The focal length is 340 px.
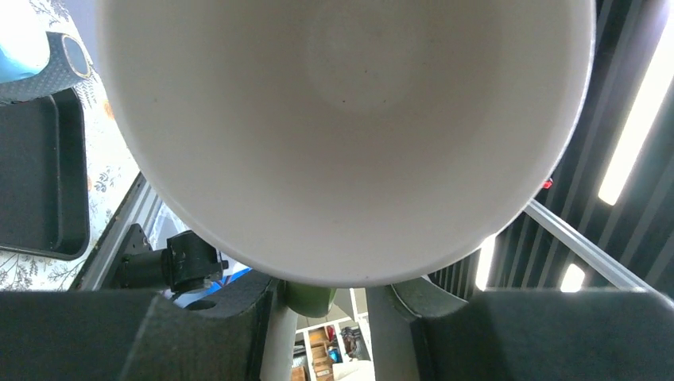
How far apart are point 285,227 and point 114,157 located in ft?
1.987

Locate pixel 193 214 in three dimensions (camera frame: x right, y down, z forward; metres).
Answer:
(-0.033, 0.005, 0.077)

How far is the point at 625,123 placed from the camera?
1735 millimetres

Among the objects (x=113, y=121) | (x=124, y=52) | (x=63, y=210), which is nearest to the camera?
(x=124, y=52)

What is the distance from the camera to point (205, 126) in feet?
0.293

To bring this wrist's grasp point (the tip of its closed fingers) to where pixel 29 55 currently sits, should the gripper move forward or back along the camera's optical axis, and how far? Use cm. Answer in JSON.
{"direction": "forward", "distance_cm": 12.9}

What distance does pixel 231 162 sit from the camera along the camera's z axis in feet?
0.305

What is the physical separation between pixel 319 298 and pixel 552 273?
274.8 centimetres

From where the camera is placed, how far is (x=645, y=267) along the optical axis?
5.842 ft

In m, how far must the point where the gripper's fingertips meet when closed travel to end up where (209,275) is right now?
0.394

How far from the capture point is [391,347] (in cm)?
6.9

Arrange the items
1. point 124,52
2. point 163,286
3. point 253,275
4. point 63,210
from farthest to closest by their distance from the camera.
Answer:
point 163,286 → point 63,210 → point 253,275 → point 124,52

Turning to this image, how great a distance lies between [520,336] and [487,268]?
322.5 cm

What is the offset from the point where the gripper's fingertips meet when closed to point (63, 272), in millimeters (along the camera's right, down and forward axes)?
(-317, 72, 242)

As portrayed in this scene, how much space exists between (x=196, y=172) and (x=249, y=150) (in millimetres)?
20

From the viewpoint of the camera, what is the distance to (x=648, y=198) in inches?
67.06

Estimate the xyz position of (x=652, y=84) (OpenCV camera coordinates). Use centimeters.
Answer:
(148.2, -51.9, 160.0)

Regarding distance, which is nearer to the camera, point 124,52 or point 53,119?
point 124,52

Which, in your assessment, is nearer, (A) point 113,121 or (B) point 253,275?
(B) point 253,275

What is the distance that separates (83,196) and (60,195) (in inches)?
0.89

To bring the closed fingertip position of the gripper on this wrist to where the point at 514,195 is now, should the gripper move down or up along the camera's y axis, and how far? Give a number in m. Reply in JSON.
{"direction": "up", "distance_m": 0.018}

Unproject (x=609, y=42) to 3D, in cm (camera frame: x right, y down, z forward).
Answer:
(139.6, -78.4, 174.4)

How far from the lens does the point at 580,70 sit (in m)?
0.060

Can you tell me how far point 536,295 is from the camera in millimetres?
33

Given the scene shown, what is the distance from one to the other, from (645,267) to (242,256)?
2.395 metres

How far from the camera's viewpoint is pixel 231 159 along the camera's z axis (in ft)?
0.306

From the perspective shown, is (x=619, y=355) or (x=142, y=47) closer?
(x=619, y=355)
